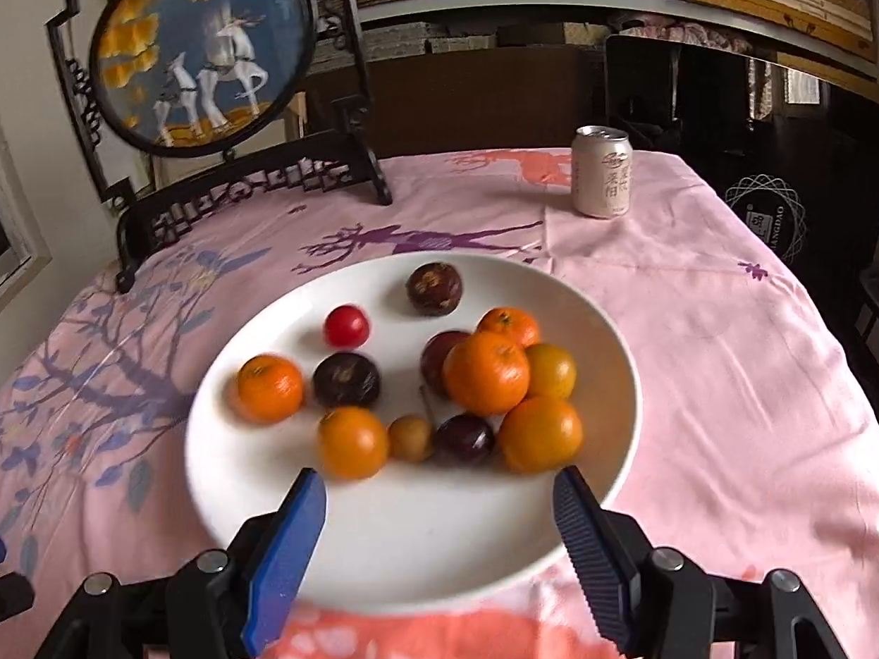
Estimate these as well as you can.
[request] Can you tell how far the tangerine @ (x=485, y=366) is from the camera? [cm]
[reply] 19.7
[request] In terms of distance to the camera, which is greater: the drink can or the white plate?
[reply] drink can
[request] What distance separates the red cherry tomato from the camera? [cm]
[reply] 27.9
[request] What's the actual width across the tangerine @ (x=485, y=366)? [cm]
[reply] 4.0
